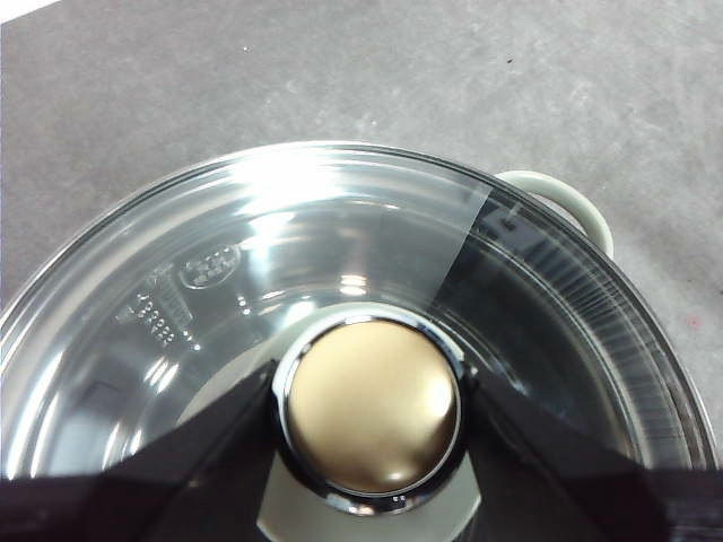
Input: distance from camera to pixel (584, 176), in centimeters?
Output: about 40.7 centimeters
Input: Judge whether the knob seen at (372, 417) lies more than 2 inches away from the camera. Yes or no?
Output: yes
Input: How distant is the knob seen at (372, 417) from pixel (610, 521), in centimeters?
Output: about 5.1 centimeters
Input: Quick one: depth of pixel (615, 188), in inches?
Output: about 15.9 inches
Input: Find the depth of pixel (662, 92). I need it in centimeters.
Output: about 45.9 centimeters
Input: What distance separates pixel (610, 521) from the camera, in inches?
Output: about 2.4 inches
